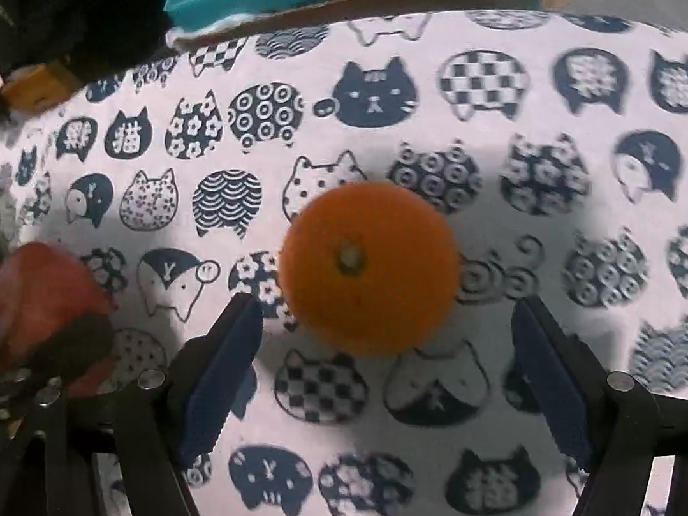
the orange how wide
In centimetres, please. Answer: 5.9 cm
